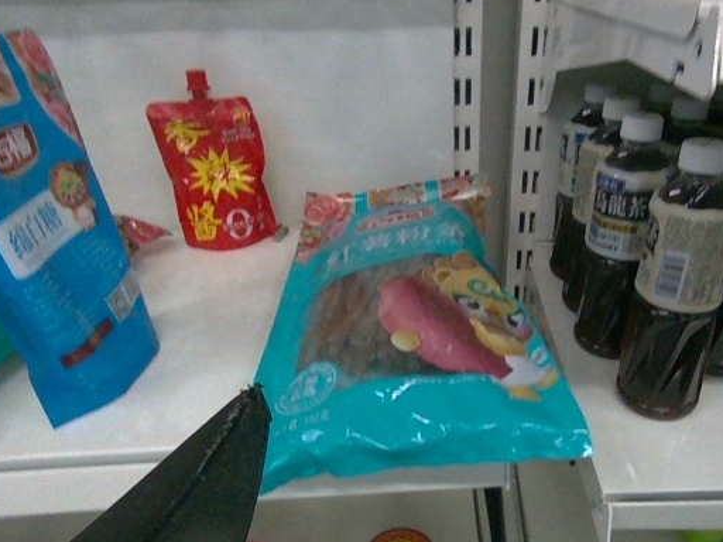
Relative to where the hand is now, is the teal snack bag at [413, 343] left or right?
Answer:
Left
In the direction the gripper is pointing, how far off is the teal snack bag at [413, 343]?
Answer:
22 cm
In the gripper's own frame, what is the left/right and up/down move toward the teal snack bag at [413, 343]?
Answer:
Left 3 cm, then down 15 cm
